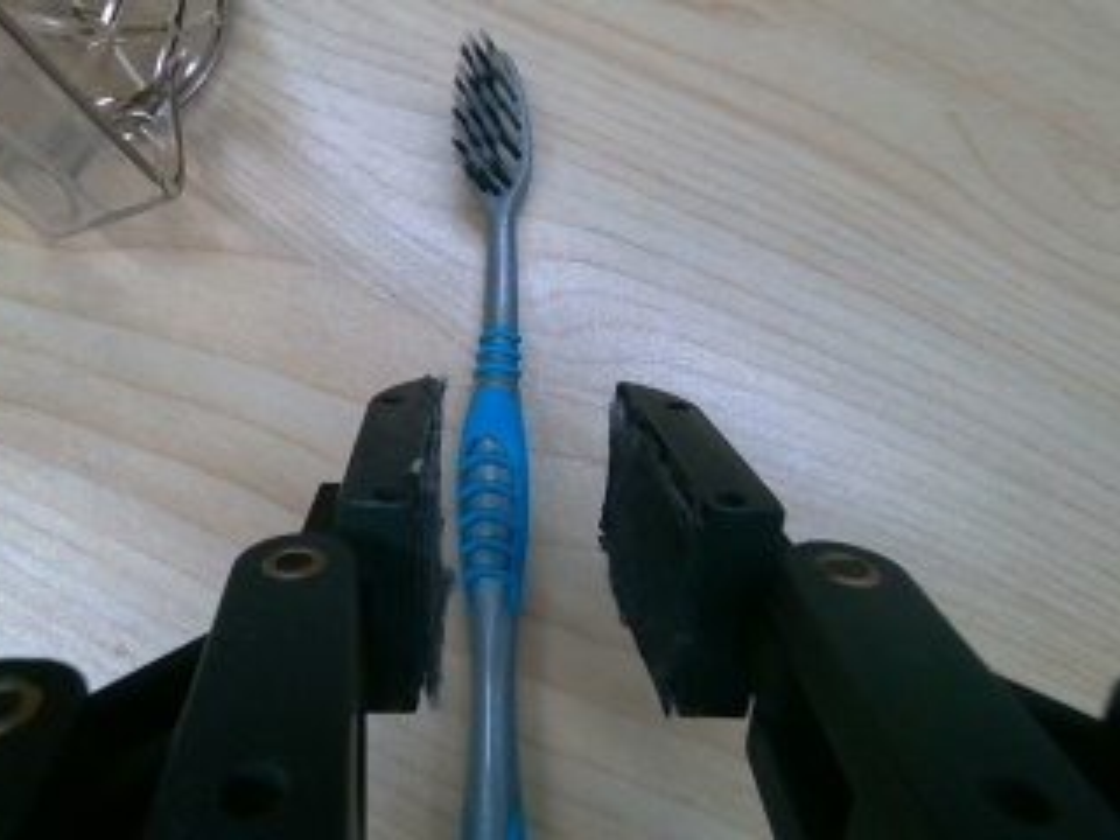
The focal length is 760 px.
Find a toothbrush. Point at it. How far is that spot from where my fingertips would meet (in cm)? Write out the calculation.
Where the fingertips would meet: at (523, 478), depth ≈ 11.2 cm
Toothbrush: at (495, 131), depth ≈ 14.3 cm
Ahead = object depth - fingertip depth = 14.3 - 11.2 = 3.1 cm
Right of the fingertips ≈ -0.3 cm
Down from the fingertips ≈ -6.3 cm
Straight-line distance = √(ahead² + right² + down²) = √(3.1² + (-0.3)² + (-6.3)²) = 7.0 cm
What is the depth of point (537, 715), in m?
0.134
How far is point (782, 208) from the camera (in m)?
0.154
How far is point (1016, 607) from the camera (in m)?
0.140
